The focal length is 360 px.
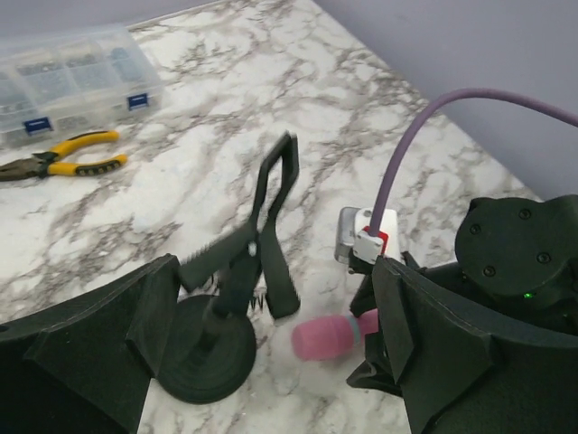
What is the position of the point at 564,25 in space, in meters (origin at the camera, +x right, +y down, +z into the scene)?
(0.425, -0.306, 0.549)

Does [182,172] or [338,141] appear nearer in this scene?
[182,172]

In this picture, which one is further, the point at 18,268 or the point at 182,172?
the point at 182,172

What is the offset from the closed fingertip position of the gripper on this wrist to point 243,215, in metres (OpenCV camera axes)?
(-0.057, -0.026, 0.317)

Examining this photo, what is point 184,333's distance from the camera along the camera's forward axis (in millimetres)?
366

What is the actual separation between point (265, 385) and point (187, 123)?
14.36 inches

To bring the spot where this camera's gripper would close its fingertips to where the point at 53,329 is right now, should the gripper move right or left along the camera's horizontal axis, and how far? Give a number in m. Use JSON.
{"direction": "left", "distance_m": 0.043}

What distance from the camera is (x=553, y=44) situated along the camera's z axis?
0.57 meters

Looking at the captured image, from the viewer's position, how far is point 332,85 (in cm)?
64.8

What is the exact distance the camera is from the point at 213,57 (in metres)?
0.59

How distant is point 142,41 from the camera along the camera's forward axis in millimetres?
561

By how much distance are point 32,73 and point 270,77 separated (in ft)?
1.11

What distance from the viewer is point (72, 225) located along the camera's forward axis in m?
0.40

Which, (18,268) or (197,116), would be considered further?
(197,116)

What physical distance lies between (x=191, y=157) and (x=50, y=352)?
43.8 centimetres

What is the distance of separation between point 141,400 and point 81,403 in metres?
0.04

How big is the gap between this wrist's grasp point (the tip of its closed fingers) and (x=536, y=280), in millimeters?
147

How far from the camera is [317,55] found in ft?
2.22

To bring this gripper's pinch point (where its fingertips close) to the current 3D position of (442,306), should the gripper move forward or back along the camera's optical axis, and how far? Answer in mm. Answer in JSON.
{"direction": "back", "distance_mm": 59}

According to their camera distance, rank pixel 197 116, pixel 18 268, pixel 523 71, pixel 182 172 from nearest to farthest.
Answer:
pixel 18 268 → pixel 182 172 → pixel 197 116 → pixel 523 71

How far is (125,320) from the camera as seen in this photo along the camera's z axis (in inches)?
4.03

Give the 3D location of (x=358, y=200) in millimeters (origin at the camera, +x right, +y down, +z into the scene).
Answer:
(100, -32, 537)

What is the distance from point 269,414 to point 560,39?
0.69 metres

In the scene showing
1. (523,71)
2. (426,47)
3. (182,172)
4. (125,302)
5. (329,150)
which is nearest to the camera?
(125,302)

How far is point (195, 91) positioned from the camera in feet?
1.78

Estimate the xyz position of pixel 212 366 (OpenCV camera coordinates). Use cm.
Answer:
(-8.1, 14.8, 36.0)

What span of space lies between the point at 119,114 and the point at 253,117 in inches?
7.48
